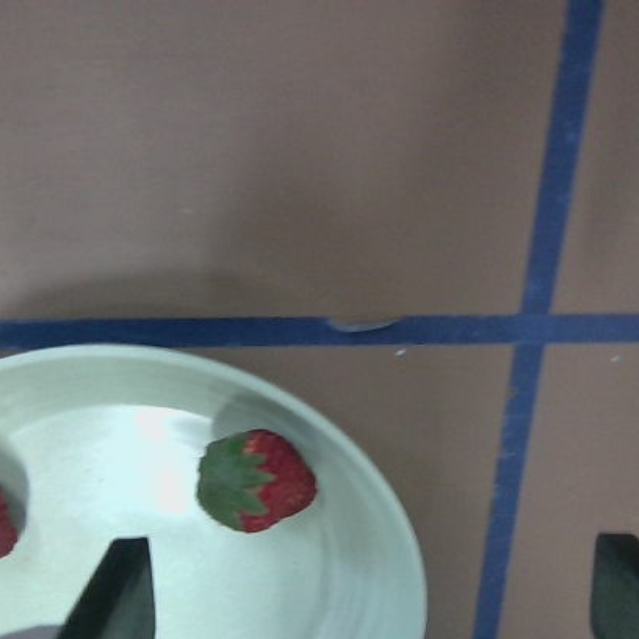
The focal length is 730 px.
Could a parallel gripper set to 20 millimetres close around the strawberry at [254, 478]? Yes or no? no
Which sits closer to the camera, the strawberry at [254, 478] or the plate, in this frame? the strawberry
